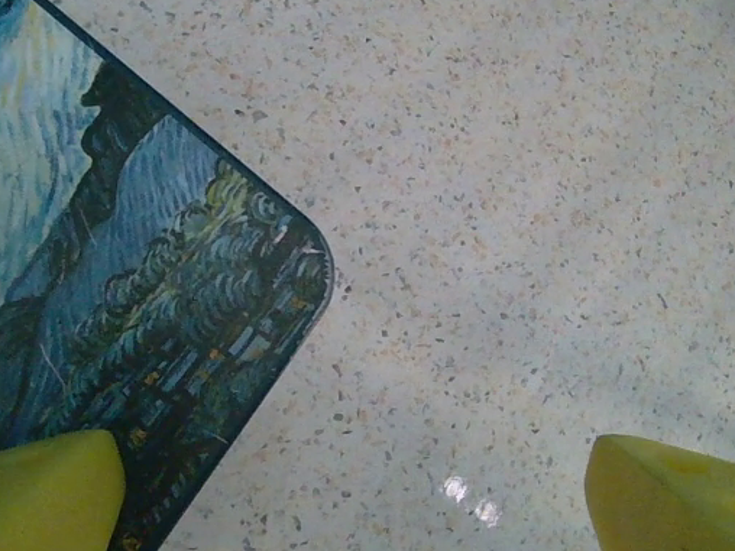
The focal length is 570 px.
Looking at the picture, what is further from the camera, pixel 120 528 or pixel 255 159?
pixel 255 159

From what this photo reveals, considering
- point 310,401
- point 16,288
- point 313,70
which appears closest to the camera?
point 16,288

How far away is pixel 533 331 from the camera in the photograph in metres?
0.227

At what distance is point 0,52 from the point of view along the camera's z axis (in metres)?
0.098

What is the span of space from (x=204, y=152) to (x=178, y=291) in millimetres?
28

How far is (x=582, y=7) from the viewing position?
0.903ft

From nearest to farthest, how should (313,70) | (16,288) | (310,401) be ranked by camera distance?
(16,288) → (310,401) → (313,70)

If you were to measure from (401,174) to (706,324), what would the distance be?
16.5 cm

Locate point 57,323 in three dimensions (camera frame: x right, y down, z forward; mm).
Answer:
(-54, 8, 95)

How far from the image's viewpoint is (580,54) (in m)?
0.269

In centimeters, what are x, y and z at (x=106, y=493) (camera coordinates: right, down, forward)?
(-4.2, 3.5, 8.9)

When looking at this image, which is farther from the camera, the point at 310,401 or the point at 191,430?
the point at 310,401

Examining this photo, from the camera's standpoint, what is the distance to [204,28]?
0.195 m

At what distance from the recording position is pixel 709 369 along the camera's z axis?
0.859 ft

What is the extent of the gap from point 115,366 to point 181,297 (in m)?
0.017

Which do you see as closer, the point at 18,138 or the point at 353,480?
the point at 18,138

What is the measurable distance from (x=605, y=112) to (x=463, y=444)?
17.0cm

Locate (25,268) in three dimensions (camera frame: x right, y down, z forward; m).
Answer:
(-0.059, -0.001, 0.094)

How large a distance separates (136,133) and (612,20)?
0.264 metres

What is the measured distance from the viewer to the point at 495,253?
8.93 inches

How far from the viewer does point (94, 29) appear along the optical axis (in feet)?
0.590

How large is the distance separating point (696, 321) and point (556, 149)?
0.103 metres

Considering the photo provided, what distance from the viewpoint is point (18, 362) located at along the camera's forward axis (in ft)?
0.300
